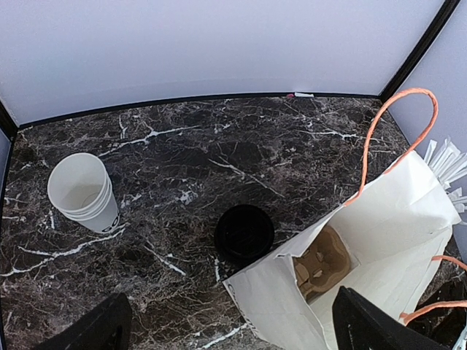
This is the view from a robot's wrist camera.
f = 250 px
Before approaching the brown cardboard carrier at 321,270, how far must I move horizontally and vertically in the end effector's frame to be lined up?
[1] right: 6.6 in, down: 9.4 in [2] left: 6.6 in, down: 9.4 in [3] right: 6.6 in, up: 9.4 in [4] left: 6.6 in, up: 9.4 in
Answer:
1
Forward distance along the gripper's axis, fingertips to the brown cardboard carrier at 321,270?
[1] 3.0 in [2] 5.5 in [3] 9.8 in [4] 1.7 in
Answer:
3
